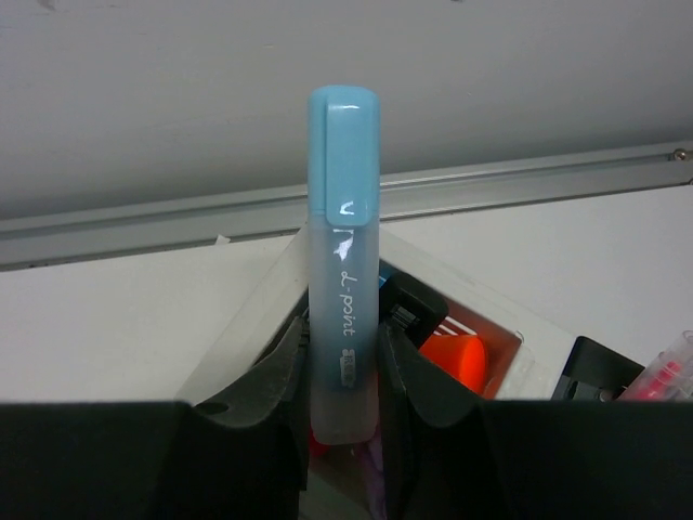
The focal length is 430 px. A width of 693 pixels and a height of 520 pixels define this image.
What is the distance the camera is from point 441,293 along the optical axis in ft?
0.507

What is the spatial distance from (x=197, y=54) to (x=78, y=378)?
21.5 centimetres

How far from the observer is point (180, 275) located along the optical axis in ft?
0.974

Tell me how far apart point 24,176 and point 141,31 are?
0.546 ft

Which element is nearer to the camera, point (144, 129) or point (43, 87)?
point (43, 87)

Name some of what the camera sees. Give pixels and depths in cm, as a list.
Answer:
- metal rail (520, 179): 35.3 cm
- pink marker (663, 381): 12.5 cm
- light blue highlighter (343, 217): 12.4 cm
- white container (247, 330): 14.8 cm
- orange cap (456, 362): 15.1 cm
- black container (590, 368): 14.3 cm

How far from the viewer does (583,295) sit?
28.7cm

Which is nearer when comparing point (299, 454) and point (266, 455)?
point (266, 455)

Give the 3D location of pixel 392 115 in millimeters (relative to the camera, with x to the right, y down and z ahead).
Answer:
(30, -109, 313)

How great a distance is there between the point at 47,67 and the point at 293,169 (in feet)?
0.559

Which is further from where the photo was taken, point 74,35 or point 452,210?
point 452,210

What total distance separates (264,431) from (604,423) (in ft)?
0.143

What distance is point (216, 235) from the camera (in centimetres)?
32.9

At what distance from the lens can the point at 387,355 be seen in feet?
0.355

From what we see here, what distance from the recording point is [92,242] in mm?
328

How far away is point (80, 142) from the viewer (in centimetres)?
29.7

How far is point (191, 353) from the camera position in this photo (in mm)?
275

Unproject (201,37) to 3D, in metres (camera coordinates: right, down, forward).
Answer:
(-0.086, -0.129, 0.242)
